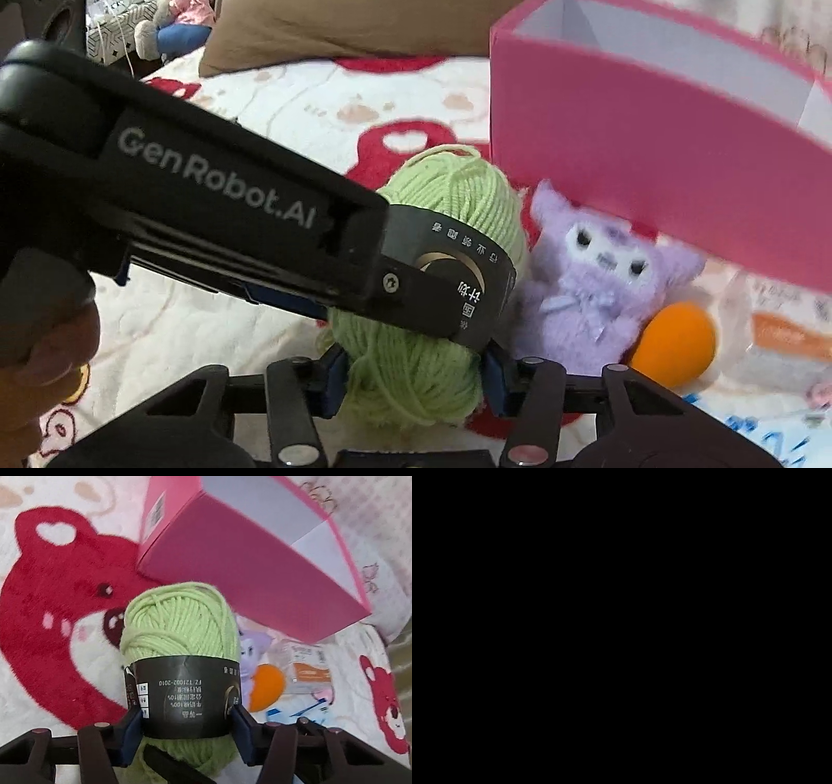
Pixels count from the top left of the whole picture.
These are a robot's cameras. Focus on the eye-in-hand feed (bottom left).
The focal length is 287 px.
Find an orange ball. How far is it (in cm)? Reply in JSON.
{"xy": [267, 688], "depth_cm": 28.6}
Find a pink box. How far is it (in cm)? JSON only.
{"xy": [244, 564], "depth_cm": 26.8}
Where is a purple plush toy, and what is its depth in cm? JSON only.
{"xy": [253, 651], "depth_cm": 28.9}
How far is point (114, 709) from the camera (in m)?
0.211
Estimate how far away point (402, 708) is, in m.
0.785
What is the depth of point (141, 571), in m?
0.281
